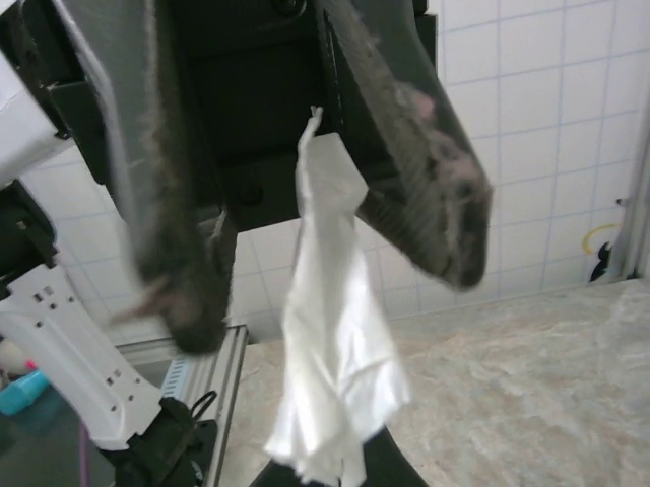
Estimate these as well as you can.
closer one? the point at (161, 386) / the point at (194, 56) The point at (194, 56).
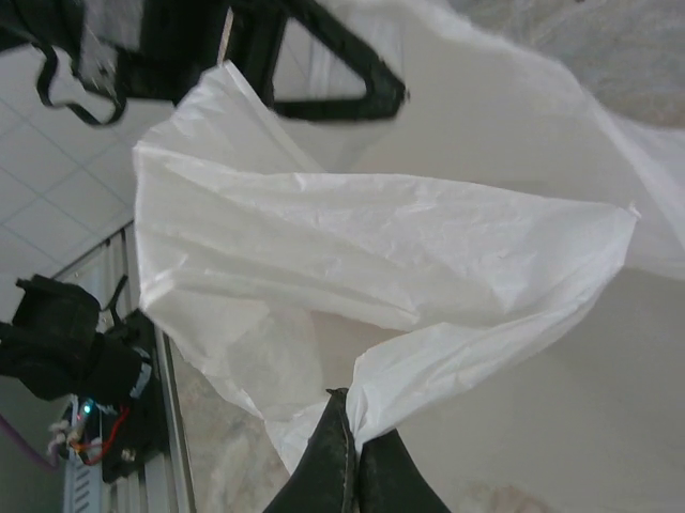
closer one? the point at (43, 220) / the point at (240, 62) The point at (240, 62).
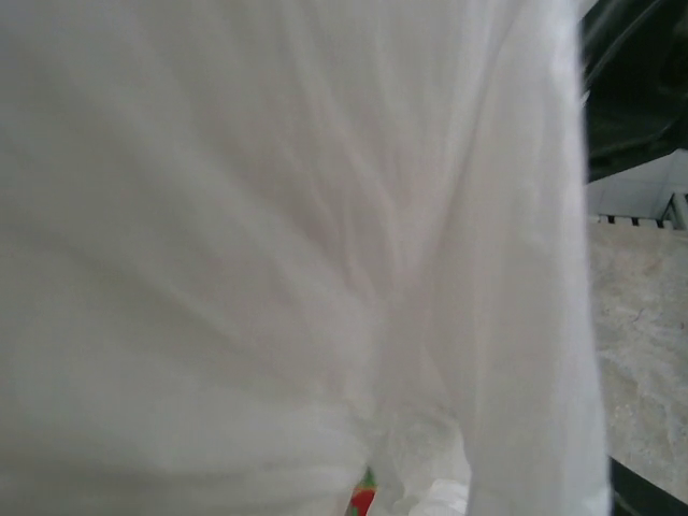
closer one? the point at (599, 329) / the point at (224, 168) The point at (224, 168).
